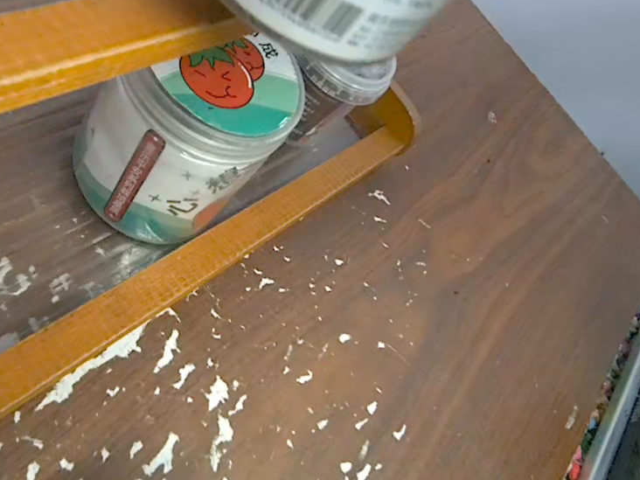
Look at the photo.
Of the spot at pixel (264, 221) and the spot at pixel (166, 445), the camera is closer to the spot at pixel (166, 445).
Of the pair the red-fruit lid at (225, 82) and the spot at pixel (170, 363), the one farther out is the spot at pixel (170, 363).
The photo places the spot at pixel (502, 240) at a depth of 50.7 centimetres.
